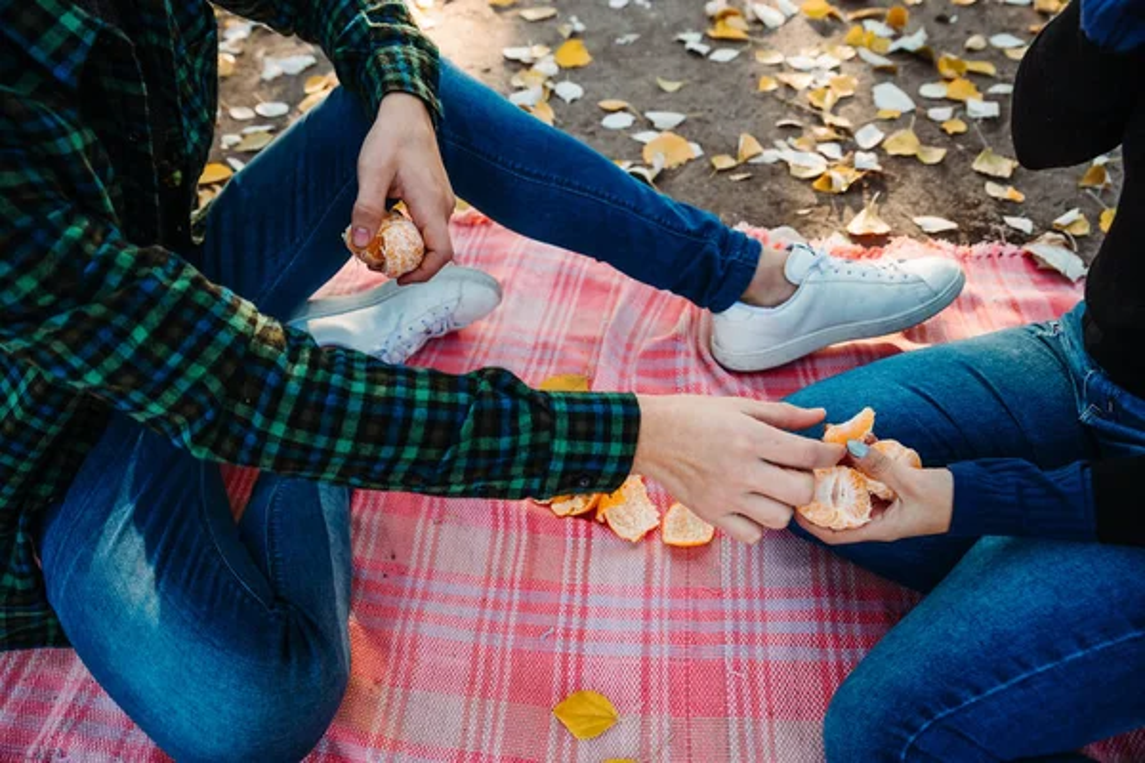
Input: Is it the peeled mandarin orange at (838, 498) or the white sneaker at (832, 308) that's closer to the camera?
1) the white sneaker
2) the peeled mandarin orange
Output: 2) the peeled mandarin orange
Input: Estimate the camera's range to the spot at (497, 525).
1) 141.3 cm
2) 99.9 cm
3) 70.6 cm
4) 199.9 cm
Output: 1) 141.3 cm
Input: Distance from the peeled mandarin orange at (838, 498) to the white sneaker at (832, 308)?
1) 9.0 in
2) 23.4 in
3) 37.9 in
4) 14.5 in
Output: 4) 14.5 in
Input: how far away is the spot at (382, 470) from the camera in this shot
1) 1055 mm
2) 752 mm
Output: 1) 1055 mm
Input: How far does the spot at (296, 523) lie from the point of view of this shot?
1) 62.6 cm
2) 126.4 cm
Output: 2) 126.4 cm
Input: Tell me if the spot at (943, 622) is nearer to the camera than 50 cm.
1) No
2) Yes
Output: 1) No
